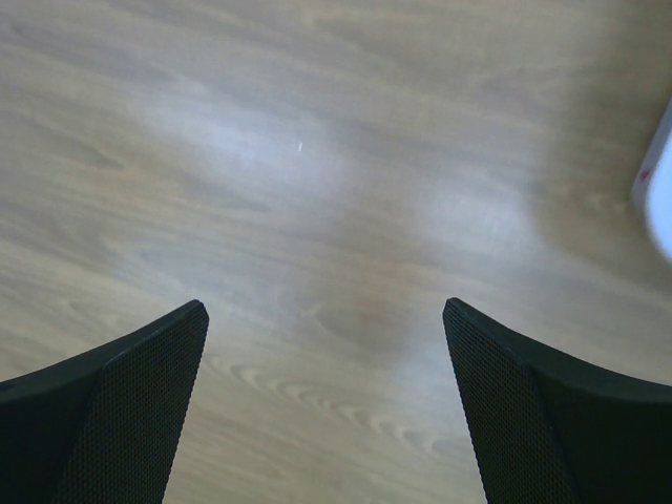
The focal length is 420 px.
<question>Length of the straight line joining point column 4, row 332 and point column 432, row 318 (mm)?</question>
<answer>381mm</answer>
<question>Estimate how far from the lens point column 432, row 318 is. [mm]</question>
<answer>316mm</answer>
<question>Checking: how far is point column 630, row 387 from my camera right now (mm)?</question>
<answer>69mm</answer>
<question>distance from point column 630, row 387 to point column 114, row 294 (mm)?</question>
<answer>373mm</answer>
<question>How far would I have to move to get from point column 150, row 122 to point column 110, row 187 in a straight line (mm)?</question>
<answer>65mm</answer>
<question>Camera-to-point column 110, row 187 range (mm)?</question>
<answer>344mm</answer>
